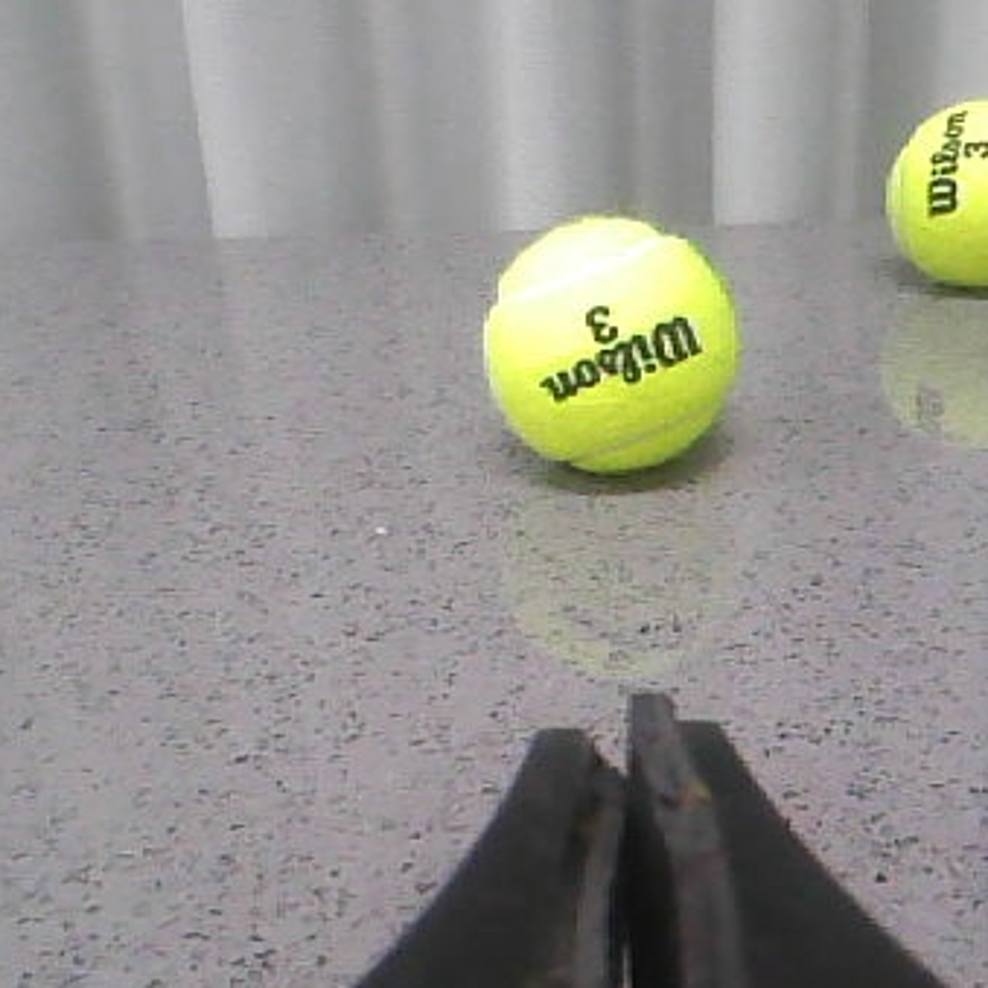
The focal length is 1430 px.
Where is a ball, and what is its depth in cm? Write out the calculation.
Location: (610, 345)
Edge pixels: (612, 217), (612, 473)
Span in the image = 473 − 217 = 256 px
Real span ≈ 6.7 cm
Depth = focal length × real span / span in the image = 1430 × 6.7 / 256 = 37.4 cm
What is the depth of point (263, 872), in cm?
24.3
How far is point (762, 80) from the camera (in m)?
0.63
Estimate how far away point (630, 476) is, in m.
0.39
